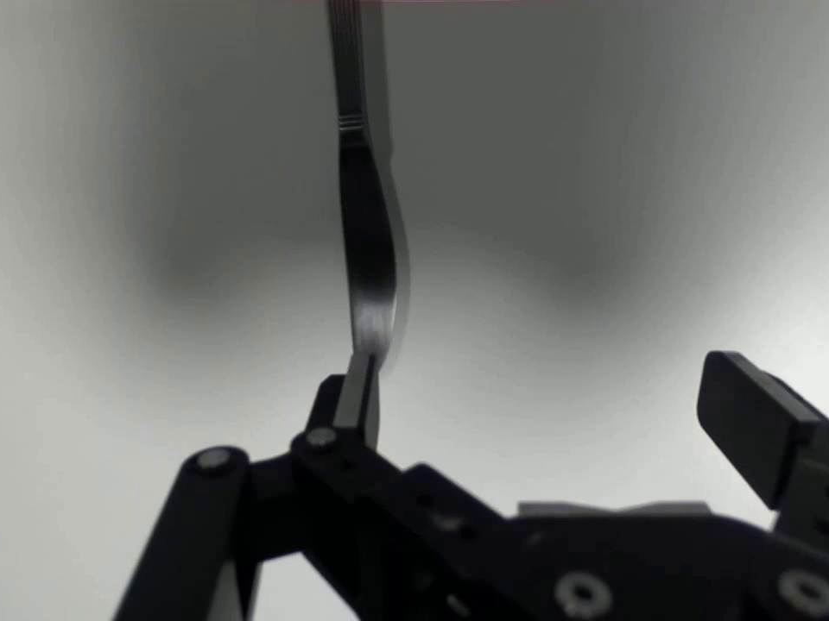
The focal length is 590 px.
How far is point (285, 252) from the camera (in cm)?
24.0
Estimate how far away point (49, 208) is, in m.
0.252
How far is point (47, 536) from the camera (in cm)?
29.7
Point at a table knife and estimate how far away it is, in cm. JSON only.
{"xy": [367, 234], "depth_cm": 23.0}
